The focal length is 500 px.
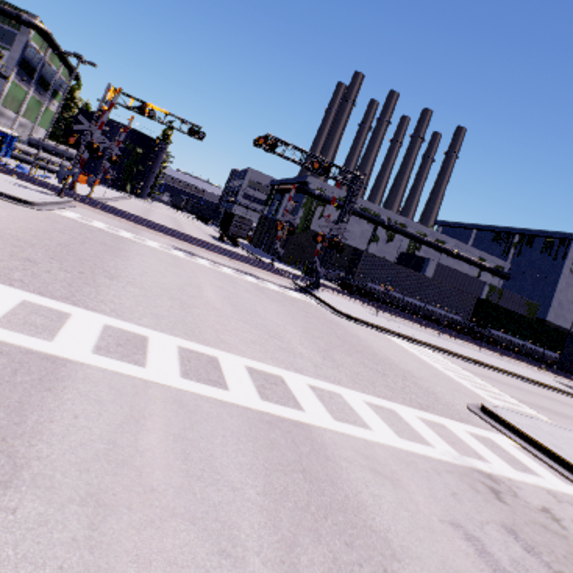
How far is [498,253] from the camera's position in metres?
69.2

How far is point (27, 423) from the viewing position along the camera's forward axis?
18.1 feet

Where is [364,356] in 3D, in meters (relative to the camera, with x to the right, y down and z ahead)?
(2.72, 2.26, 17.20)

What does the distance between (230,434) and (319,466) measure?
1.27 metres

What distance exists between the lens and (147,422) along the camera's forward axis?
21.4ft

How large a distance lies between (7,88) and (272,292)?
4392 cm

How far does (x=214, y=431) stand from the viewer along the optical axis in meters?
6.98

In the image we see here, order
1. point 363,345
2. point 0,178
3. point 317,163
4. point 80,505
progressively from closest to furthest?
point 80,505 → point 363,345 → point 0,178 → point 317,163

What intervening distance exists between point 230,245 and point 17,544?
2099 inches

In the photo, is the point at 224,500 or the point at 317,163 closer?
the point at 224,500

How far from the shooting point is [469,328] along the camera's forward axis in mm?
49136

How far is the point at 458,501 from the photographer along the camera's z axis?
25.2ft

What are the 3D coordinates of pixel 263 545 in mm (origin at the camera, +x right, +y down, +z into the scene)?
(-171, 2294, 4969)

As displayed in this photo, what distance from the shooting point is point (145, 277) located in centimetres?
1644

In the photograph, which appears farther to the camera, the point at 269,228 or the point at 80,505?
the point at 269,228

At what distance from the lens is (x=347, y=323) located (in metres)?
24.8

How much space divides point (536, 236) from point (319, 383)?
61.1 metres

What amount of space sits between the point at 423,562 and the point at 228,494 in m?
2.20

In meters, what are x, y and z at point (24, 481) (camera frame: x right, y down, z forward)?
(-2.13, 1.56, 4.65)

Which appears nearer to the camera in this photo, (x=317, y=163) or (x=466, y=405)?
(x=466, y=405)

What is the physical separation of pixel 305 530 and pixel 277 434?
223cm

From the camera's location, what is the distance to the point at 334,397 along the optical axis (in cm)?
1080

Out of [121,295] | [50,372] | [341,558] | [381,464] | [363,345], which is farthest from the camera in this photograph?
[363,345]
